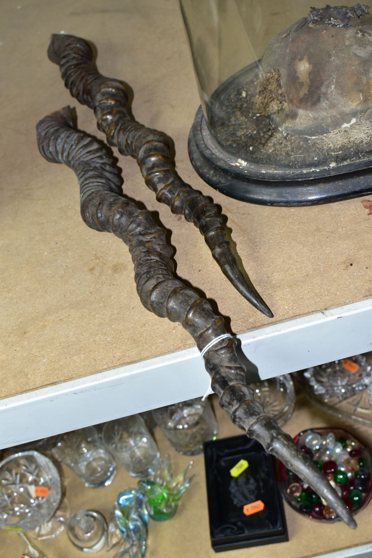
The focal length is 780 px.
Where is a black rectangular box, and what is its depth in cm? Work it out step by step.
Pixel: (242, 495)
Opposite edges: (231, 438), (253, 545)
Size in pixels = sqrt((253 - 231)^2 + (545 - 438)^2) = 109 px
Real size: about 13.6 cm
Depth = focal length * real size / size in pixels = 780 * 13.6 / 109 = 97.3 cm
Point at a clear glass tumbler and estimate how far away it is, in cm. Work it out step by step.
Pixel: (187, 424)
Opposite edges: (152, 414), (216, 434)
Size in pixels = sqrt((216 - 152)^2 + (434 - 414)^2) = 67 px
Real size: about 8.9 cm
Depth = focal length * real size / size in pixels = 780 * 8.9 / 67 = 103.6 cm
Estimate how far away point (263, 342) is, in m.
0.763
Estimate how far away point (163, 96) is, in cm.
105.3
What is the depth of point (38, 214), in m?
0.951
